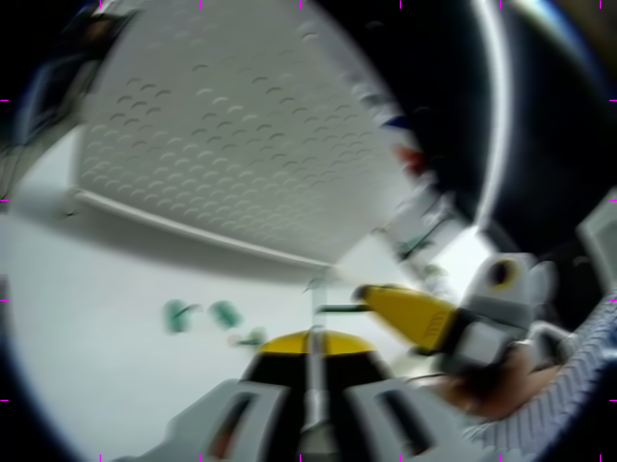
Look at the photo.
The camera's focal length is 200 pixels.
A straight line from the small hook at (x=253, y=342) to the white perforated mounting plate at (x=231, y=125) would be 32 cm long.
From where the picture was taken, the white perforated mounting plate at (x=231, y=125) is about 24 cm away.
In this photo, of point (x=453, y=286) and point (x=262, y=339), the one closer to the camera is point (x=262, y=339).
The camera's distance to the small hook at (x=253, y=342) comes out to 27 cm.
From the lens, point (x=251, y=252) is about 44 cm away.
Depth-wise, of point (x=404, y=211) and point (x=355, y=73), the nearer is point (x=355, y=73).
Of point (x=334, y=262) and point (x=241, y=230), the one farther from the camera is point (x=334, y=262).
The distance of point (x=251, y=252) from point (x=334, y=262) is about 29 cm.
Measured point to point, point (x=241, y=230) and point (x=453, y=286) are 529 cm apart.
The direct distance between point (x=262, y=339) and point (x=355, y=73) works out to 338 cm.
